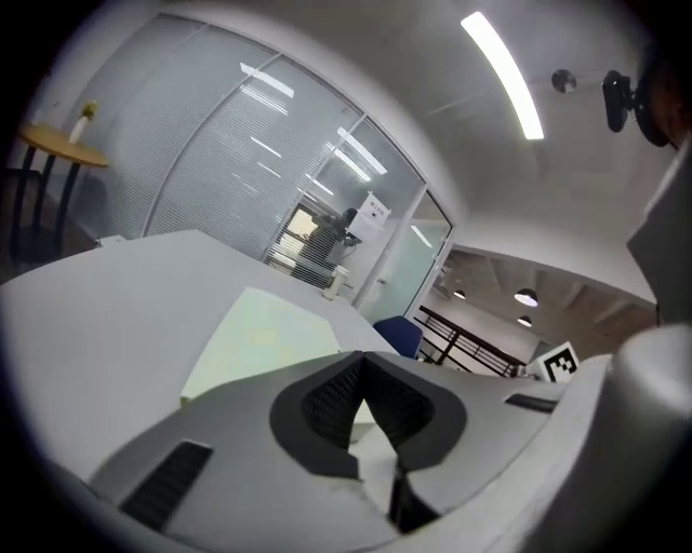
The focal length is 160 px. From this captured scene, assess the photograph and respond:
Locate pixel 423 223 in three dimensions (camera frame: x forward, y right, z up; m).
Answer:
(1.983, 0.899, 0.656)

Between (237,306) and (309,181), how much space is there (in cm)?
129.3

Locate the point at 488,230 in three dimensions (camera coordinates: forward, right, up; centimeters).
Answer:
(195.7, 196.2, 62.6)

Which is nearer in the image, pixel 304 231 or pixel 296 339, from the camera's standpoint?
pixel 296 339

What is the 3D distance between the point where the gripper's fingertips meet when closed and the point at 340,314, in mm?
658

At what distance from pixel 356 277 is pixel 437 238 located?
1.382 m

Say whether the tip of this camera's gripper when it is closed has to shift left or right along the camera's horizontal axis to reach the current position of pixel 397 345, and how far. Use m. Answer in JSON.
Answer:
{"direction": "right", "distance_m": 0.301}

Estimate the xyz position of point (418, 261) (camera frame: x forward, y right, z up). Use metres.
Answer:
(2.150, 0.890, 0.155)

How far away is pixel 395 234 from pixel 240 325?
1770mm

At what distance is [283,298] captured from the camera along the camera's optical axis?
568 millimetres

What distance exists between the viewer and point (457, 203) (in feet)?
7.001

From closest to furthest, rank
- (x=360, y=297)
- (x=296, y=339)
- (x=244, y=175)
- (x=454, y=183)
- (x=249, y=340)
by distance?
(x=249, y=340) < (x=296, y=339) < (x=244, y=175) < (x=360, y=297) < (x=454, y=183)

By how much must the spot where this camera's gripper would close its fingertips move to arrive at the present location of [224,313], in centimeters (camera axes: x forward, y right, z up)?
(19.0, -29.5, -3.7)

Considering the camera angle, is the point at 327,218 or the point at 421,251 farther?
the point at 421,251

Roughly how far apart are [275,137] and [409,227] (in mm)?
1663

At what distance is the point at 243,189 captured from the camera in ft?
3.407

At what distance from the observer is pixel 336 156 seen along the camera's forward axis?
1.262 meters

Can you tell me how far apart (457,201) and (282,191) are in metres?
2.394

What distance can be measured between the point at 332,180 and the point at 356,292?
45.67 inches

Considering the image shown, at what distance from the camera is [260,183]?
42.47 inches

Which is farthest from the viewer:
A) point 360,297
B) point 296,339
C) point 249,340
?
point 360,297

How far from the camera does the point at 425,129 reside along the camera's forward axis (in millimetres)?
1538

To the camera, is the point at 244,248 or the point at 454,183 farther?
the point at 454,183

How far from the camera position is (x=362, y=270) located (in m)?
1.759

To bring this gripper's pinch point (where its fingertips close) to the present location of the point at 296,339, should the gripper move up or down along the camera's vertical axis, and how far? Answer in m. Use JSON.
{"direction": "down", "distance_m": 0.072}

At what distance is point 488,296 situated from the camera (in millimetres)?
4563

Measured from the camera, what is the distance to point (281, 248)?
1.318 meters
